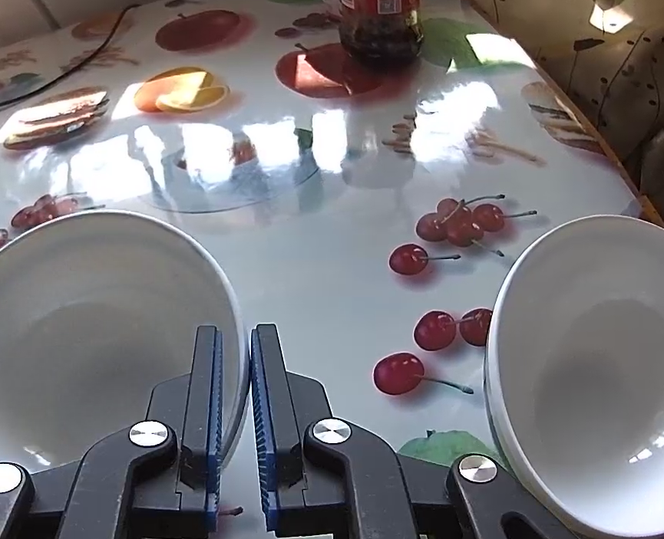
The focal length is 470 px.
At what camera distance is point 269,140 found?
280 mm

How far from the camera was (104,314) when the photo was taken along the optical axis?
5.69 inches

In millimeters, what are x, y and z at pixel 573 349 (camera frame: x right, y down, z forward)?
(95, 32, 164)

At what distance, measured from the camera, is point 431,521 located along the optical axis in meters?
0.072

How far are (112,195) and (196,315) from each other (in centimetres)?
16.2

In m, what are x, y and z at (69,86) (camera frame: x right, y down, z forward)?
(-0.226, -0.160, 0.344)

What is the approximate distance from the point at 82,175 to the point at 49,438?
0.637ft

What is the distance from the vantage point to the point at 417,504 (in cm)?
7.2

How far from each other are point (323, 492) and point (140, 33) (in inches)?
17.98

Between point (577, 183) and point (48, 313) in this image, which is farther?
point (577, 183)

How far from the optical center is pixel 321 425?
0.085 meters

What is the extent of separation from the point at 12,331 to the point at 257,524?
4.48 inches

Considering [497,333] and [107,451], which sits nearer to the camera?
[107,451]

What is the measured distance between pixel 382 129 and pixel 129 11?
0.359 metres

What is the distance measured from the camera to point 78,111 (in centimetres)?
31.8

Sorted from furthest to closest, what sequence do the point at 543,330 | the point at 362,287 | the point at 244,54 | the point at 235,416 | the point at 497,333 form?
1. the point at 244,54
2. the point at 362,287
3. the point at 543,330
4. the point at 497,333
5. the point at 235,416

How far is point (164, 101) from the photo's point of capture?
0.313 m

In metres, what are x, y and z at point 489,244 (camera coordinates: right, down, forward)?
(0.079, -0.011, 0.226)

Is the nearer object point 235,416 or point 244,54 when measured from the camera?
point 235,416

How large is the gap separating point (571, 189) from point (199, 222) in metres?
0.209

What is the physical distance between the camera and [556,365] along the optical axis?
165mm

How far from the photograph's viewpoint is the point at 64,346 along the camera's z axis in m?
0.143

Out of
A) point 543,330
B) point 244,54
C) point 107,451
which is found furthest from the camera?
point 244,54
